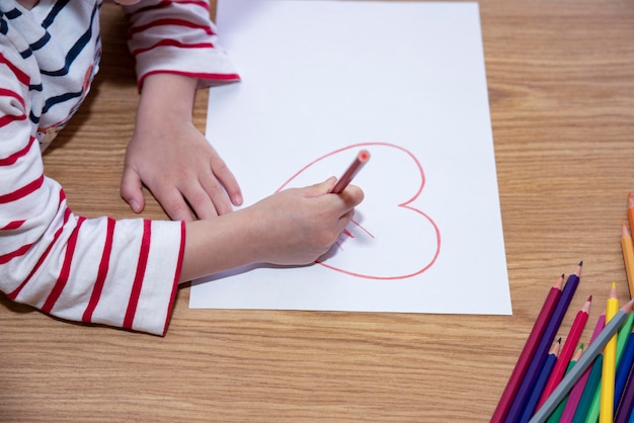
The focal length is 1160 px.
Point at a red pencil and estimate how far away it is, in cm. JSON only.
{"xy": [566, 351], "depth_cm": 73.7}
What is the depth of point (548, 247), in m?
0.79
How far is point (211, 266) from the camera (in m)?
0.76
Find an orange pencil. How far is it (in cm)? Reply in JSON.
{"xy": [628, 254], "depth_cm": 77.9}
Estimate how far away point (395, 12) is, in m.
0.90
